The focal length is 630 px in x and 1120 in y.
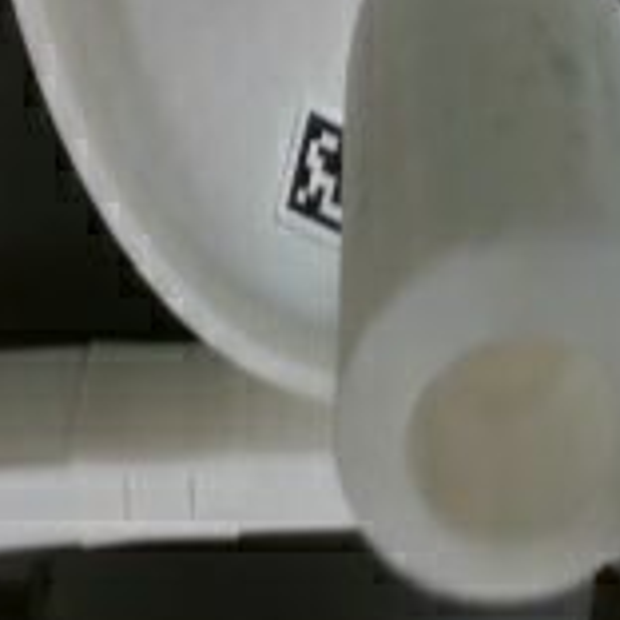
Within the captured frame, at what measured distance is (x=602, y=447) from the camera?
85mm

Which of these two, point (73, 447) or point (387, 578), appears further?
point (387, 578)

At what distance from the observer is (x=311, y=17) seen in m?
0.165

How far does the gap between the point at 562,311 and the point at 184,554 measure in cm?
20.0

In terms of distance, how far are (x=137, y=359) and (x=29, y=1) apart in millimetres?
75

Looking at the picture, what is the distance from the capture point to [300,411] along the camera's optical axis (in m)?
0.196

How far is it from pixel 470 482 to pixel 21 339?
0.157 meters

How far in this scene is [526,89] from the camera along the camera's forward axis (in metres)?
0.074

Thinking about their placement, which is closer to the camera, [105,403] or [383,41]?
[383,41]

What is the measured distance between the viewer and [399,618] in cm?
27.9

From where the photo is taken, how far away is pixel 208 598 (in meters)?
0.259

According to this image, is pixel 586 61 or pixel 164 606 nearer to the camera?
pixel 586 61

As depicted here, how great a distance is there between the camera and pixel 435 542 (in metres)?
0.093

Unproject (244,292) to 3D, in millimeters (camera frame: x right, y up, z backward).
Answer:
(-20, 3, -190)

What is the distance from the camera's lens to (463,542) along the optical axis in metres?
0.093

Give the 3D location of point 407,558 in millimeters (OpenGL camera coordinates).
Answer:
(14, -21, -95)
